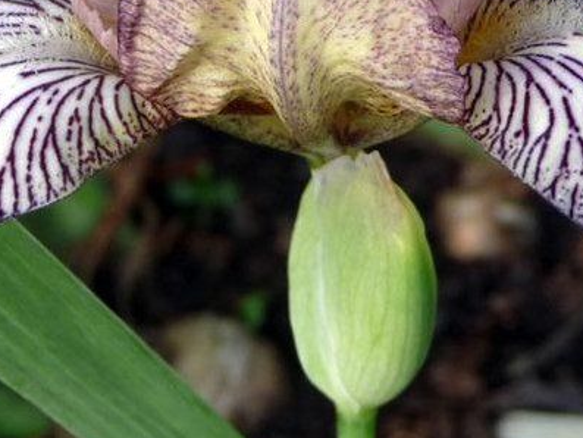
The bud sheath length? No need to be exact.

2 cm

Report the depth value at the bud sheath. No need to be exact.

21 cm

